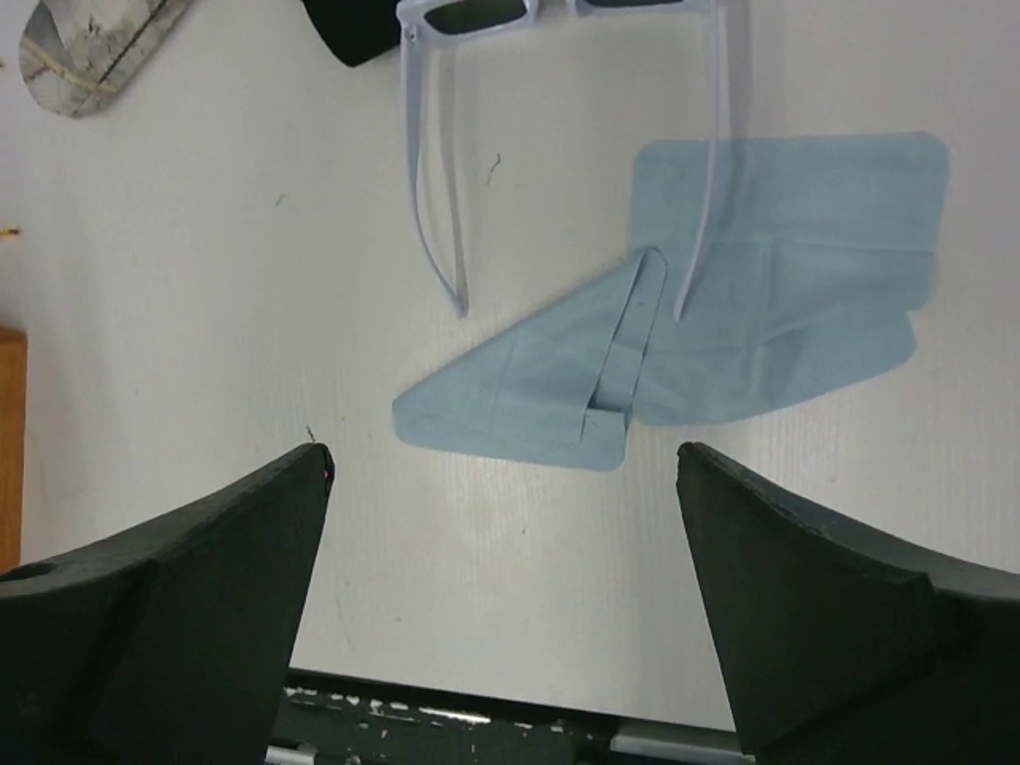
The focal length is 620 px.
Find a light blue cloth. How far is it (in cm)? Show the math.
Pixel: (823, 231)
Endpoints: (428, 378), (942, 197)
Apparent span = √((942 − 428)² + (378 − 197)²) = 545 px
Physical span ≈ 26.2 cm
Distance from the camera = focal length × physical span / apparent span = 620 × 26.2 / 545 = 29.8 cm
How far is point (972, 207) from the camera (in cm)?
26.5
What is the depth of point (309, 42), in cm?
35.1
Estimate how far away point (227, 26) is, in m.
0.367
